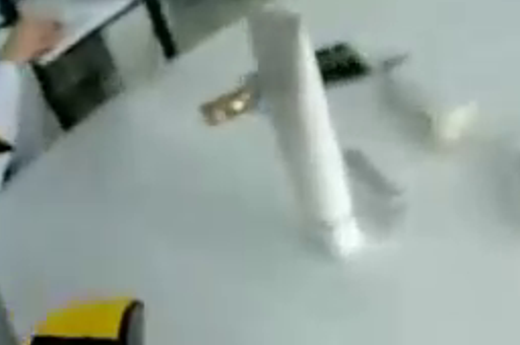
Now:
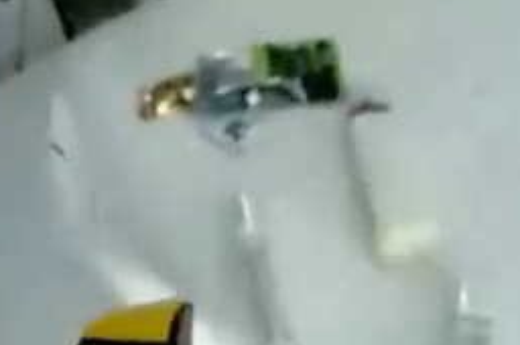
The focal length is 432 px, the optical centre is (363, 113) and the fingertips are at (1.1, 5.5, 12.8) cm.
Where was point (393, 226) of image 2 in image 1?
[444, 114]
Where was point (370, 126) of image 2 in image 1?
[402, 71]
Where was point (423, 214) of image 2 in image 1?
[464, 101]
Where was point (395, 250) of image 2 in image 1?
[450, 133]
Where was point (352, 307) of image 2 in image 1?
[432, 178]
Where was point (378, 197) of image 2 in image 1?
[426, 103]
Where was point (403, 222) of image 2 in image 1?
[451, 110]
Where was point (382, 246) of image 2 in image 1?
[441, 132]
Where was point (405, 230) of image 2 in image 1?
[454, 113]
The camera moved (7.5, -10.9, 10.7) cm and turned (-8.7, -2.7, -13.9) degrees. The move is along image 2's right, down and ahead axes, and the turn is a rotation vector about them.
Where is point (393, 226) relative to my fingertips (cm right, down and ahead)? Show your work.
Match in image 1: (444, 114)
Lens distortion: small
Corrected for the turn = (444, 114) rotated by (8.7, 2.7, 13.9) degrees = (471, 71)
Shift in y = 71 - 226 = -155 px
Pixels from centre = 71 - 113 = -42 px
Depth = (focal length * move down - pixels from centre * move ahead) / shift = (432 * (-10.9) - (-42) * 10.7) / (-155) = (-4708.8 - (-449.4)) / (-155) = -4259.4 / (-155) = 27.5 cm
Right of the camera ≈ 1.9 cm
Down from the camera ≈ 7.4 cm
From the fingertips = (right, down, depth) - fingertips = (1.9, 7.4, 27.5) - (1.1, 5.5, 12.8) = (0.8, 1.9, 14.7) cm
Would the fingertips close on that exact spot? no
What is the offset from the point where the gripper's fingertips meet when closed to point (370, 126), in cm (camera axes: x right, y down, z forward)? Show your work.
Match in image 1: (402, 71)
Lens distortion: small
Corrected for the turn = (402, 71) rotated by (8.7, 2.7, 13.9) degrees = (441, 17)
Shift in y = 17 - 126 = -109 px
Pixels from centre = 17 - 113 = -96 px
Depth = (focal length * move down - pixels from centre * move ahead) / shift = (432 * (-10.9) - (-96) * 10.7) / (-109) = (-4708.8 - (-1027.2)) / (-109) = -3681.6 / (-109) = 33.8 cm
Right of the camera = (x - centre x) * depth / focal length = (370 - 363) * 33.8 / 432 = 0.5 cm
Down from the camera = (y - centre y) * depth / focal length = (126 - 113) * 33.8 / 432 = 1.0 cm
From the fingertips = (right, down, depth) - fingertips = (0.5, 1.0, 33.8) - (1.1, 5.5, 12.8) = (-0.6, -4.5, 21.0) cm
Would the fingertips close on that exact spot? no
